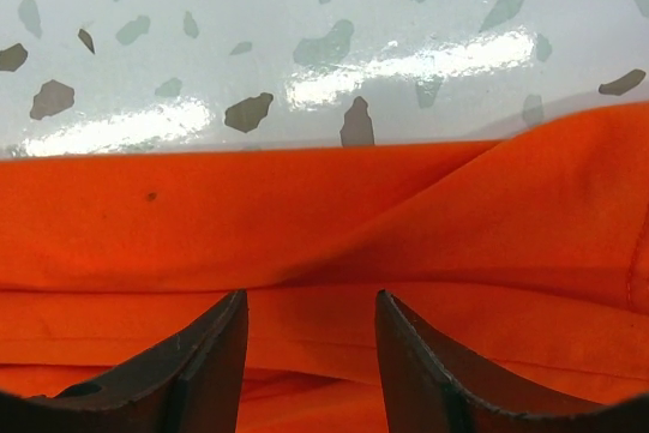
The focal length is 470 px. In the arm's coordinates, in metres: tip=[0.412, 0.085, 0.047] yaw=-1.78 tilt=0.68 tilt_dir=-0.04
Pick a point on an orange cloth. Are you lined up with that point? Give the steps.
Orange cloth: pixel (538, 242)
Where the gripper would land if lowered vertically: (320, 281)
Error right in the picture ~ 0.075 m
Error up in the picture ~ 0.018 m
Picture right, in the arm's axes = (cos(yaw), sin(yaw)) = (cos(-1.78), sin(-1.78)) = (-0.208, -0.978)
Picture up, in the arm's axes = (-sin(yaw), cos(yaw)) = (0.978, -0.208)
Move = error right * picture right + error up * picture up = 0.075 * (-0.208, -0.978) + 0.018 * (0.978, -0.208) = (0.002, -0.077) m
New position = tip + move = (0.412, 0.085) + (0.002, -0.077) = (0.414, 0.008) m
Distance to move = sqrt(0.002**2 + (-0.077)**2) = 0.077 m
Lined up (within 0.02 m)? 0.077 >= 0.02, so no
